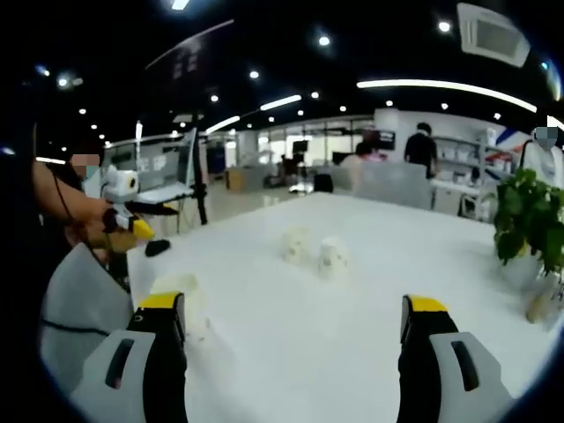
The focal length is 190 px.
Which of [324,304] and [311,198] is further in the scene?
[311,198]

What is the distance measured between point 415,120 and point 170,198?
5.399 meters

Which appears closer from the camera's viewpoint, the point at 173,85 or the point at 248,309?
the point at 248,309

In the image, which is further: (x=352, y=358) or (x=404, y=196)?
(x=404, y=196)

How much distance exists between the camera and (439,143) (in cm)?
334.5

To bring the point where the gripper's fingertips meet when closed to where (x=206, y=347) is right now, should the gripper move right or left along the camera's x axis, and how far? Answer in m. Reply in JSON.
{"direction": "left", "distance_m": 0.139}

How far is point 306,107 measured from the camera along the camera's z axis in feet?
17.797

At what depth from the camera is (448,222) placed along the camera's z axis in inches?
26.19

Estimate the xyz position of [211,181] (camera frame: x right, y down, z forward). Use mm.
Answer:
(-2671, -1118, 5847)

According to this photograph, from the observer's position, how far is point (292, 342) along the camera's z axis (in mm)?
231

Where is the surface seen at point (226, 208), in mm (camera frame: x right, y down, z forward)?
(-1483, -131, 4085)

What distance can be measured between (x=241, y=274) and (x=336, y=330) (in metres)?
0.250

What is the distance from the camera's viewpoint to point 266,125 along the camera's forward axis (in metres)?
5.662

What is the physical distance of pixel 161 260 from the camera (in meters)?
0.443

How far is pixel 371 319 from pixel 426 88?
5074 millimetres

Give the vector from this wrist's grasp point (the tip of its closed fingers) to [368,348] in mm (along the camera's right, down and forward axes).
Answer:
(103, 142, 76)

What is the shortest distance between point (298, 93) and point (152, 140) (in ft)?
16.180

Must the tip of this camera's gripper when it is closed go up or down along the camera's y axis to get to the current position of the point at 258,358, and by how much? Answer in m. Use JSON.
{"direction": "down", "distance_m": 0.147}

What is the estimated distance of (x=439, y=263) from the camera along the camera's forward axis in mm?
385

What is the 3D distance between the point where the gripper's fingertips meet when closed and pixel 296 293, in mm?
242

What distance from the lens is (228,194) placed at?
5561 millimetres

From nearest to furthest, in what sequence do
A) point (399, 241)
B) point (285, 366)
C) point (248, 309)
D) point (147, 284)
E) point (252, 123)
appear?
point (285, 366), point (248, 309), point (147, 284), point (399, 241), point (252, 123)

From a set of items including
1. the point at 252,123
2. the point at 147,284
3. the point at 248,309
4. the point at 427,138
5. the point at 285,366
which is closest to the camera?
the point at 285,366

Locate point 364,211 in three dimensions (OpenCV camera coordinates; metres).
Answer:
(0.364, -0.015, 0.880)

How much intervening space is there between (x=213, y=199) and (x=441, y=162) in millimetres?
6176

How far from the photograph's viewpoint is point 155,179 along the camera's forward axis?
16.546 feet

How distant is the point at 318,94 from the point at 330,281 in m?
4.510
